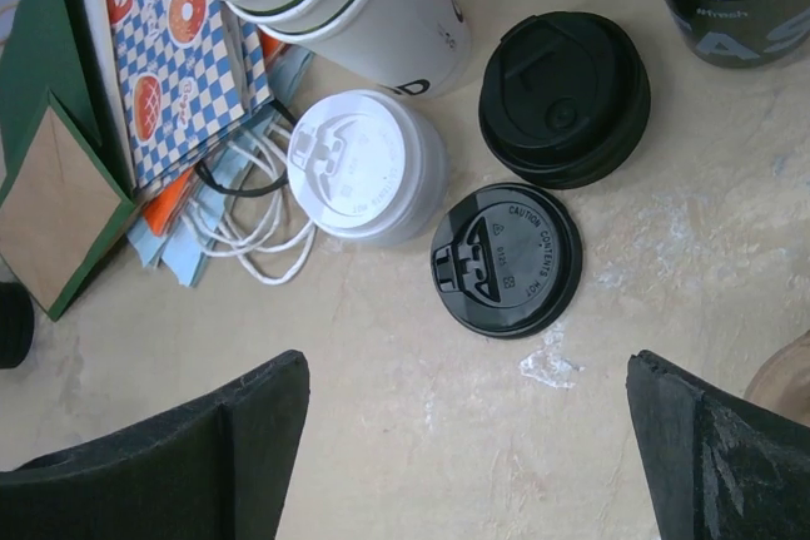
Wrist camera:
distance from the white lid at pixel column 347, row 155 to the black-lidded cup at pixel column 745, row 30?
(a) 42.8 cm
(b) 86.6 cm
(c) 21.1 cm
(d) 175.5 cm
(c)
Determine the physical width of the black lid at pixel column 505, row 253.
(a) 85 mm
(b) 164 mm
(a)
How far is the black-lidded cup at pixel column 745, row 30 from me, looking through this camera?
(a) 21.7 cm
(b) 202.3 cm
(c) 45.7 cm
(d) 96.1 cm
(a)
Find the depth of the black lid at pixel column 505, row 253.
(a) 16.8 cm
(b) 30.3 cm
(b)
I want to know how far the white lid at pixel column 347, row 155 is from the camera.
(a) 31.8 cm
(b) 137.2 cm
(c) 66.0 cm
(a)
